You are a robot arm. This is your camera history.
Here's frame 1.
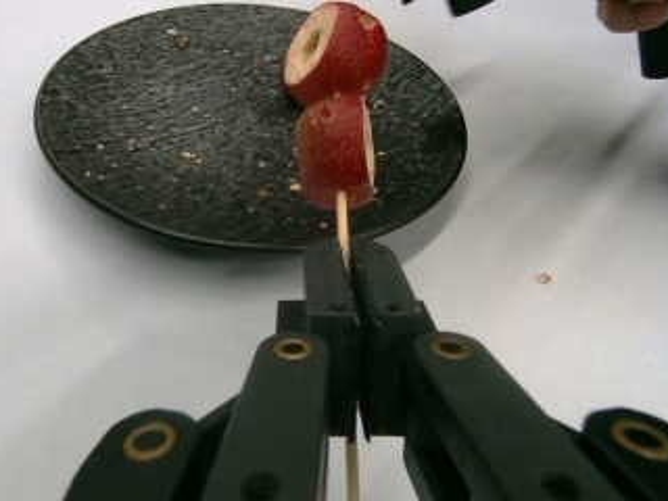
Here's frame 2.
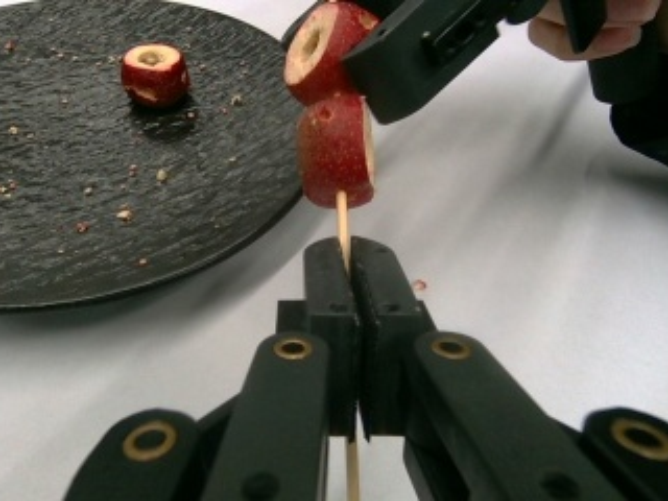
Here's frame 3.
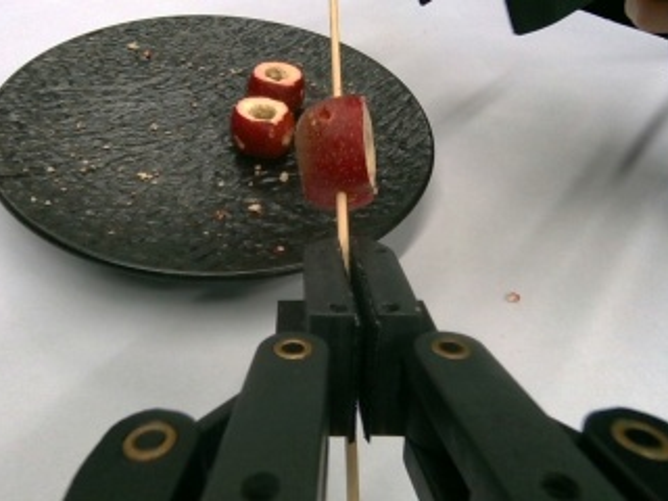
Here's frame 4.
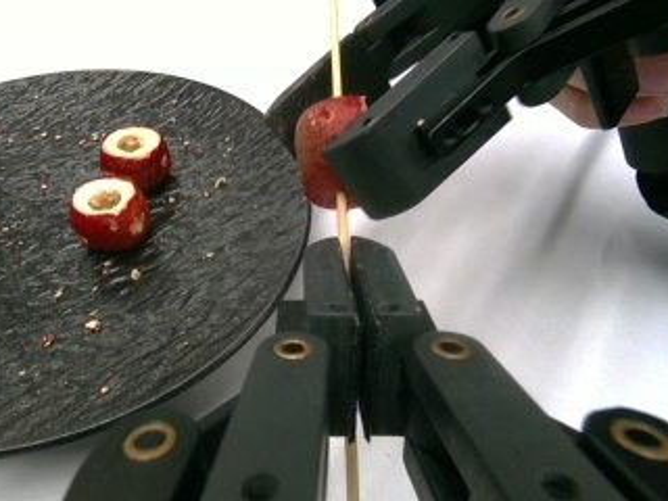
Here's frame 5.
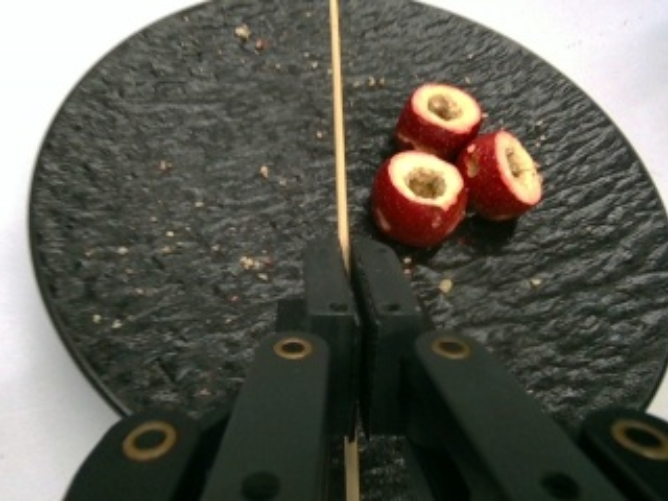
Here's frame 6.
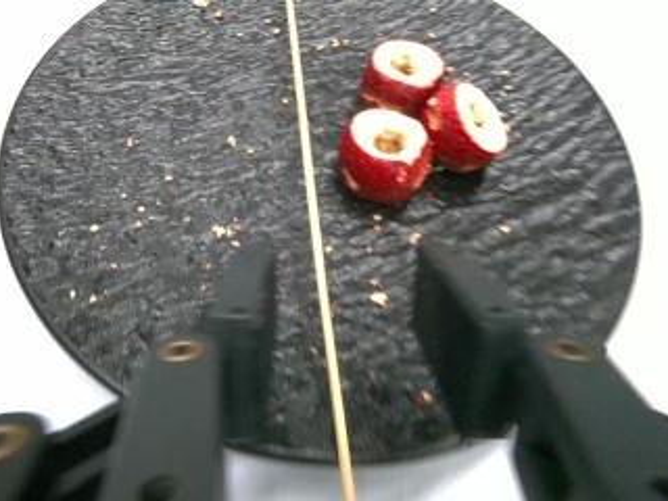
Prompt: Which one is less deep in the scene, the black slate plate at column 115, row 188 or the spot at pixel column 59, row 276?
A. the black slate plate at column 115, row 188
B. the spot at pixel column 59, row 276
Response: B

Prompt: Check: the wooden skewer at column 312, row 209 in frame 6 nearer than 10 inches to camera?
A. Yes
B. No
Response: A

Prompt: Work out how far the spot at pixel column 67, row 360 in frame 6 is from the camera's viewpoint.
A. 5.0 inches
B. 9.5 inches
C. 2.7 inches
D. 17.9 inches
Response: A

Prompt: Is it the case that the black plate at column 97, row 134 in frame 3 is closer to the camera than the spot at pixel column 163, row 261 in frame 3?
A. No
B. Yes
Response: A

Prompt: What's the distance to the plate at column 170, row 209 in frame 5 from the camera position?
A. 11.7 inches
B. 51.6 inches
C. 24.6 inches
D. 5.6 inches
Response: D

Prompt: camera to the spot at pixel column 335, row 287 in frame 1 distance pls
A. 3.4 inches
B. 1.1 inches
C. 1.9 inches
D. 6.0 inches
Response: A

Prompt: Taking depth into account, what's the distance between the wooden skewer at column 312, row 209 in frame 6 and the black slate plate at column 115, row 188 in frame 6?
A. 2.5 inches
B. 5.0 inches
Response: A

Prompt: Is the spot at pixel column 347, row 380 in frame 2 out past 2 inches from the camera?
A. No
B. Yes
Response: B

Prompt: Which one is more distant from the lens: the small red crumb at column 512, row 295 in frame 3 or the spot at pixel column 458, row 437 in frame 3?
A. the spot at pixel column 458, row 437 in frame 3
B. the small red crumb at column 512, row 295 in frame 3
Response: B

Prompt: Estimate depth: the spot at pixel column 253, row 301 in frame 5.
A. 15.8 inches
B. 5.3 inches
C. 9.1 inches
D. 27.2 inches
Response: B

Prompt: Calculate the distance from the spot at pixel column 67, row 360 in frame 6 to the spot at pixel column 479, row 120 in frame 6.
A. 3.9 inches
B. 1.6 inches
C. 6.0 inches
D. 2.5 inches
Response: C

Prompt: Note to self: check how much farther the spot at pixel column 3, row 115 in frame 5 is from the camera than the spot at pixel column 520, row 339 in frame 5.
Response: 1.1 inches

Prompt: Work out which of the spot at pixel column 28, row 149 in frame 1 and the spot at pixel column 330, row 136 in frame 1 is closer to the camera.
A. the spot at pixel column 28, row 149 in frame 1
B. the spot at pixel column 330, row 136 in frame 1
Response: B

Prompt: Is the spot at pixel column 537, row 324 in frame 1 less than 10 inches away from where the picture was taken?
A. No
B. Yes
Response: B

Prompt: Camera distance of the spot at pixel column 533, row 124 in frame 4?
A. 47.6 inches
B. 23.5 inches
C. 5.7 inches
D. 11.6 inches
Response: D

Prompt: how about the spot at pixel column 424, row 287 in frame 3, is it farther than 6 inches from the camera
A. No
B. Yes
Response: B

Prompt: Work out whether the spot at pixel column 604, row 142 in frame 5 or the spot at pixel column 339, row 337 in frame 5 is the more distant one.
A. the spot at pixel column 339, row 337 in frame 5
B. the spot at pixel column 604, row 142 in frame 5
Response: B

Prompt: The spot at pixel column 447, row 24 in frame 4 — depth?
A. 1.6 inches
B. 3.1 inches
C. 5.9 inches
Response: C

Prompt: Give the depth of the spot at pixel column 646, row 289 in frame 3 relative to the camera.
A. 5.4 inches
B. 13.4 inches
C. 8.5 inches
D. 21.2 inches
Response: C

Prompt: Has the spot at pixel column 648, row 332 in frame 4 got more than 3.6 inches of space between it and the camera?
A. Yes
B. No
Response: A

